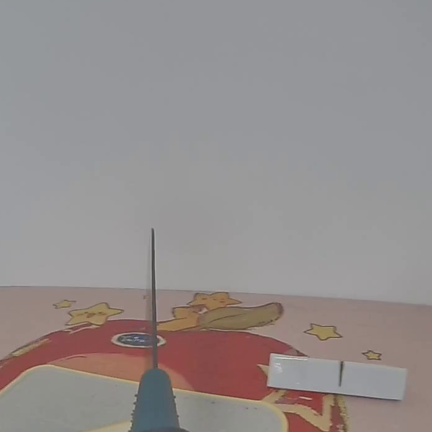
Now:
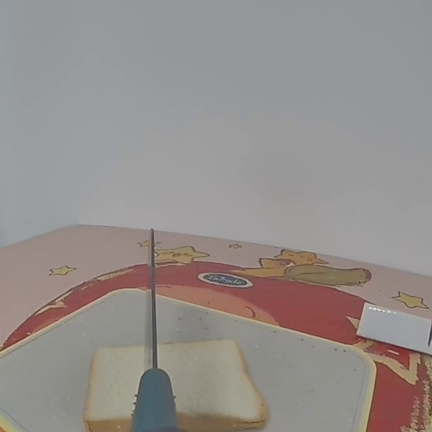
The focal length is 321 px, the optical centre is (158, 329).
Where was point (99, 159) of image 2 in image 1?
[8, 220]
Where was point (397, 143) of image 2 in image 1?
[295, 176]
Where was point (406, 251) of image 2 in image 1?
[316, 278]
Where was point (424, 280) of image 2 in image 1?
[336, 304]
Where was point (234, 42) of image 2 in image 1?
[127, 92]
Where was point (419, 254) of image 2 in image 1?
[329, 279]
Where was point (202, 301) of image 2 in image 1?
[115, 370]
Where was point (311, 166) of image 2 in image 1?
[213, 209]
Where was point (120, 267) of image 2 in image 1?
[35, 338]
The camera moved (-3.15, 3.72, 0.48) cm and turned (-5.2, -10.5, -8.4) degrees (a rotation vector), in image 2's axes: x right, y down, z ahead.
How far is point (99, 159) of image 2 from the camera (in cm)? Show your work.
Same point in image 1: (8, 220)
Lens distortion: too large to triangulate
Depth ≈ 58.7 cm
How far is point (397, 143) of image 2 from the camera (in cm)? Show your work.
Same point in image 1: (295, 176)
Lens distortion: too large to triangulate
Depth ≈ 31.6 cm
